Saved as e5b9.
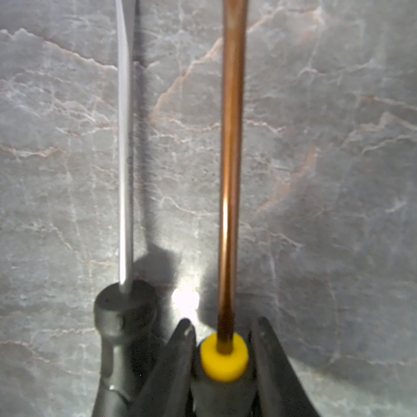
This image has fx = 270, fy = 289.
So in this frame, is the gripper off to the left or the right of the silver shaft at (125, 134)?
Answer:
Right
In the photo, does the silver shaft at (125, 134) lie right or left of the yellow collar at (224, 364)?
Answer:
Left
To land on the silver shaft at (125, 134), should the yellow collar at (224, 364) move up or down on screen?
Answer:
Up
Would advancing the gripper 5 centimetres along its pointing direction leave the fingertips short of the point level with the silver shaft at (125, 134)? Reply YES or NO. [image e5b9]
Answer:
NO
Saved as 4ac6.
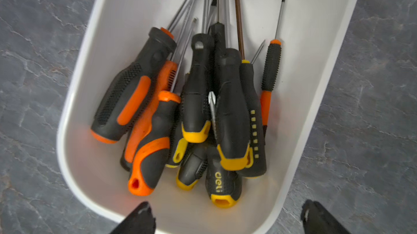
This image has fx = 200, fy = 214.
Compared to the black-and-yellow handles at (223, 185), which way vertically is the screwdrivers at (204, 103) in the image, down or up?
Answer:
Up
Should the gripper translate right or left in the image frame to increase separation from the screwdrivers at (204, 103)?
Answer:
Right
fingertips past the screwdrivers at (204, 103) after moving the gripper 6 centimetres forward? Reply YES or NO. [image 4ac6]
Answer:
NO
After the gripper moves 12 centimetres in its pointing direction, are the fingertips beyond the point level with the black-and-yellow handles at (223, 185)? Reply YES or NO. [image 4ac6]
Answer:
YES
